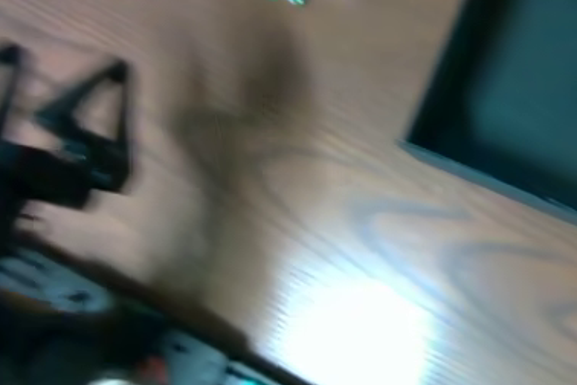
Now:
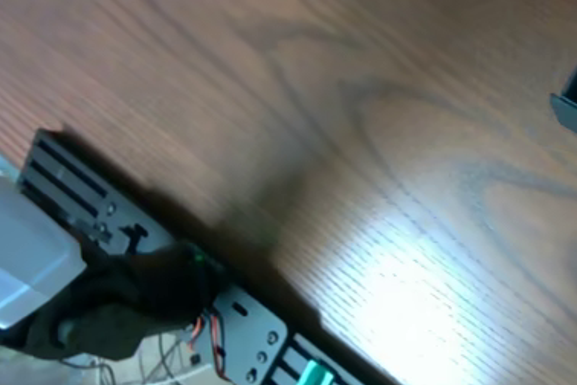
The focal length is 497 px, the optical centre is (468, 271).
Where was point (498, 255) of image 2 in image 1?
[388, 269]
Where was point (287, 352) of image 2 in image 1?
[227, 378]
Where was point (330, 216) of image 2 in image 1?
[249, 259]
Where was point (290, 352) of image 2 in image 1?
[230, 378]
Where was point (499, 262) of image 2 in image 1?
[390, 274]
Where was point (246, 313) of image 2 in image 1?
[186, 351]
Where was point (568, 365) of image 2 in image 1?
[456, 347]
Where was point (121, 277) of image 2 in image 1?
[72, 329]
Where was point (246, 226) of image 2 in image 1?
[178, 279]
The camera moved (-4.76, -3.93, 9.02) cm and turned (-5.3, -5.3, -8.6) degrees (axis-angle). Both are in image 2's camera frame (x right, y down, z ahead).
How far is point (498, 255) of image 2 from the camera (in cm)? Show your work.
Same point in image 1: (388, 269)
Lens distortion: small
Without the rotation = (388, 269) rotated by (5.3, 5.3, 8.6) degrees = (439, 215)
Shift in x = 439 − 498 = -59 px
Pixels from centre = 439 − 468 = -29 px
Depth = (focal length × move right − pixels from centre × move ahead) ÷ shift = (497 × (-4.76) − (-29) × 9.02) ÷ (-59) = (-2365.72 − (-261.58)) ÷ (-59) = -2104.14 ÷ (-59) = 35.7 cm
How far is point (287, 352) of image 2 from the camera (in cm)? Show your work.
Same point in image 1: (227, 378)
Lens distortion: small
Without the rotation = (227, 378) rotated by (5.3, 5.3, 8.6) degrees = (275, 296)
Shift in y = 296 − 352 = -56 px
Pixels from centre = 296 − 271 = 25 px
Depth = (focal length × move down − pixels from centre × move ahead) ÷ shift = (497 × (-3.93) − 25 × 9.02) ÷ (-56) = (-1953.21 − 225.5) ÷ (-56) = -2178.71 ÷ (-56) = 38.9 cm
